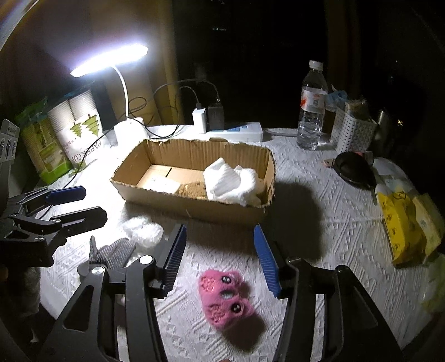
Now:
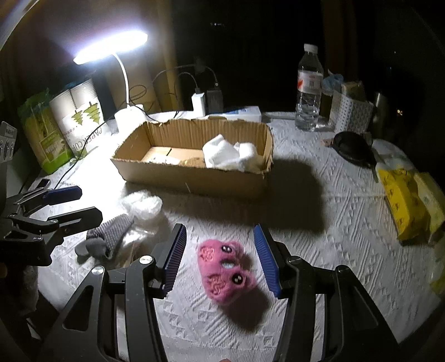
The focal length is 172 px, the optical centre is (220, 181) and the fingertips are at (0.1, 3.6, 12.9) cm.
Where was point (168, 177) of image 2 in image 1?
[169, 202]
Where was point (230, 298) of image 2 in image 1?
[229, 324]
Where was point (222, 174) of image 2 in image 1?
[223, 206]
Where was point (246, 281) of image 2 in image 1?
[244, 310]
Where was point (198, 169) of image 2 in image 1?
[199, 200]
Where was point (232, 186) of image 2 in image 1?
[233, 216]
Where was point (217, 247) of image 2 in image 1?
[218, 278]
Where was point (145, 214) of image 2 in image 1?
[146, 242]
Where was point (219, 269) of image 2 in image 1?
[219, 300]
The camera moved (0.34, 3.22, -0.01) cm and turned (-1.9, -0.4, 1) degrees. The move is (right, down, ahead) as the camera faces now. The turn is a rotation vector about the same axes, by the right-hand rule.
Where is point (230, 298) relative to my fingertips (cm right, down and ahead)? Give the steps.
Same point in image 1: (229, 324)
Lens distortion: too large to triangulate
Depth ~ 13.5 cm
Right of the camera ~ 1.0 cm
Down from the camera ~ 11.0 cm
From the fingertips = (right, down, depth) - fingertips = (1.0, 11.0, 13.5) - (0.1, 3.6, 12.9) = (0.9, 7.4, 0.6) cm
Would the fingertips close on that exact spot? no
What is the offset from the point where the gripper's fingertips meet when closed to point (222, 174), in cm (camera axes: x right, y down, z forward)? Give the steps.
Same point in image 1: (223, 206)
Lens distortion: small
Corrected for the turn = (223, 206) rotated by (1.9, 0.4, -1) degrees = (225, 200)
Parallax in y = 200 - 174 = 26 px
Pixels from centre = 200 - 181 = 19 px
Depth = (focal length * move down - pixels from centre * move ahead) / parallax = (172 * 3.22 - 19 * (-0.01)) / 26 = (553.84 - (-0.19)) / 26 = 554.03 / 26 = 21.3 cm
Right of the camera = (x - centre x) * depth / focal length = (222 - 220) * 21.3 / 172 = 0.2 cm
Down from the camera = (y - centre y) * depth / focal length = (174 - 181) * 21.3 / 172 = -0.9 cm
From the fingertips = (right, down, depth) - fingertips = (0.2, -0.9, 21.3) - (0.1, 3.6, 12.9) = (0.1, -4.5, 8.4) cm
Would the fingertips close on that exact spot? no
